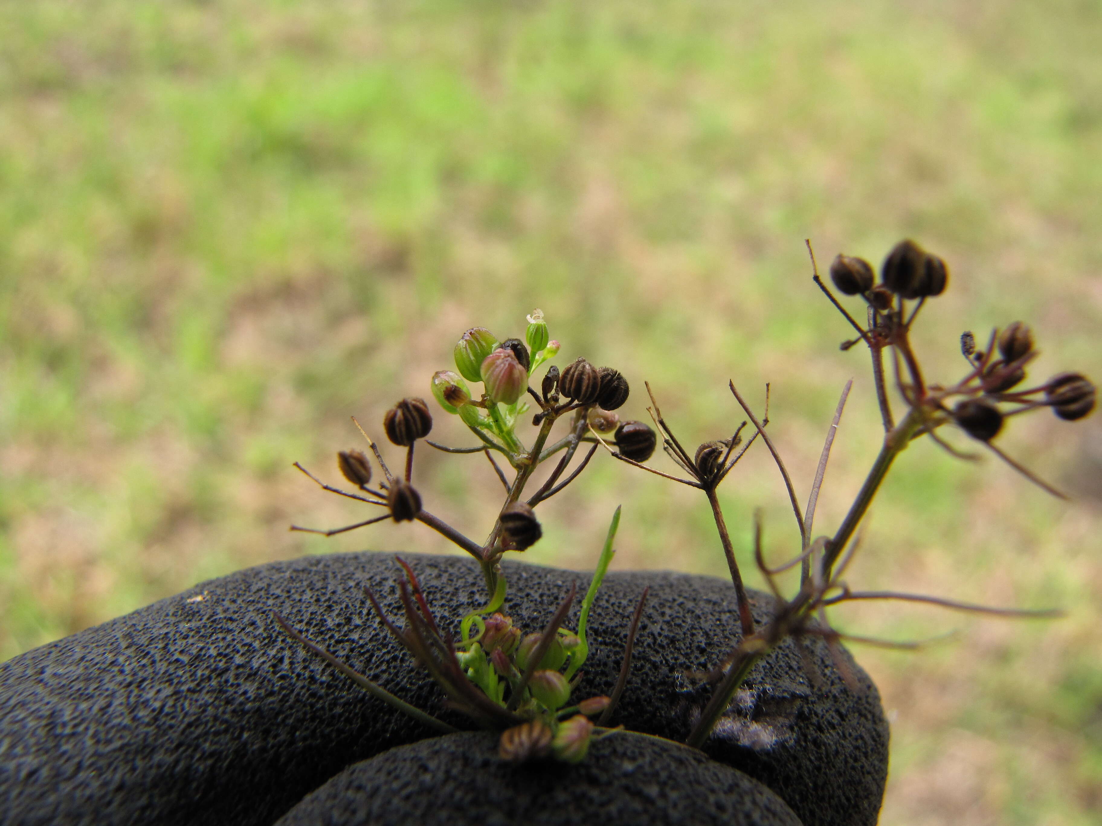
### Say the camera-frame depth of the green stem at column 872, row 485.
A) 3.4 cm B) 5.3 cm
B) 5.3 cm

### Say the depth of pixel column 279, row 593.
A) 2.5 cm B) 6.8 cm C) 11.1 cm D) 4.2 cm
B) 6.8 cm

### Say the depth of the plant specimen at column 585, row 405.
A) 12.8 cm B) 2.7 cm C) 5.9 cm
C) 5.9 cm

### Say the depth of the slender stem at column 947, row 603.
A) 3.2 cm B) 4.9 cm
B) 4.9 cm

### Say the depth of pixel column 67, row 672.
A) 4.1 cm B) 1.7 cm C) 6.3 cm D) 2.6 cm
C) 6.3 cm

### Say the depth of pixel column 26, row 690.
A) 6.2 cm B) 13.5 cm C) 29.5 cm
A) 6.2 cm

